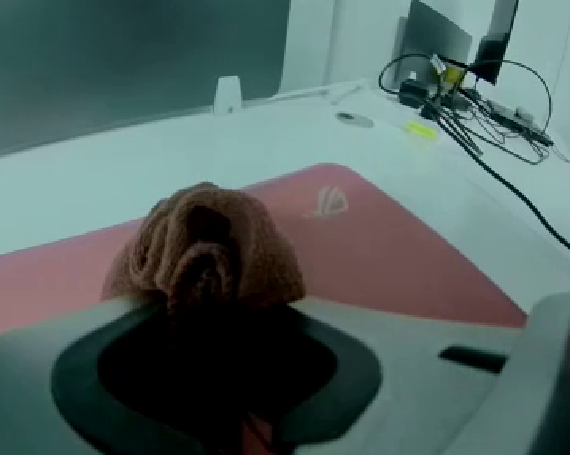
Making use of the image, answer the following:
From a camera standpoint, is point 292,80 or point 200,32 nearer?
point 200,32

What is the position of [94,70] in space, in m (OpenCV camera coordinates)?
(-0.202, -0.168, 0.167)

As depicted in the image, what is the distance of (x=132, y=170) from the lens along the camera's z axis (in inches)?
7.69

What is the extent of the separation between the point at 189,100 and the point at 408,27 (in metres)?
0.613

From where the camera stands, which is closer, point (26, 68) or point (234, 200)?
point (234, 200)

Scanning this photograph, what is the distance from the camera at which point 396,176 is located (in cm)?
27.3

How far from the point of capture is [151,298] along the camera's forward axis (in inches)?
3.15

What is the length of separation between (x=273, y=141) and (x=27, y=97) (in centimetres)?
29.9

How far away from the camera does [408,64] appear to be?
0.580 meters

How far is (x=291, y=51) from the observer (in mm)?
599

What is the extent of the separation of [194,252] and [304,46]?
77.5 cm

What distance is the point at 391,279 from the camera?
17.2 centimetres

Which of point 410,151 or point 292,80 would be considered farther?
point 292,80

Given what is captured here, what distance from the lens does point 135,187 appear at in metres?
0.181

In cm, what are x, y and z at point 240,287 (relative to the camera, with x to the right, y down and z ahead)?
(-1.5, 2.2, 8.5)

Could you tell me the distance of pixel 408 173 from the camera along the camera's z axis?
11.22 inches

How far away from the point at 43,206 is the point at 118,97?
160 mm
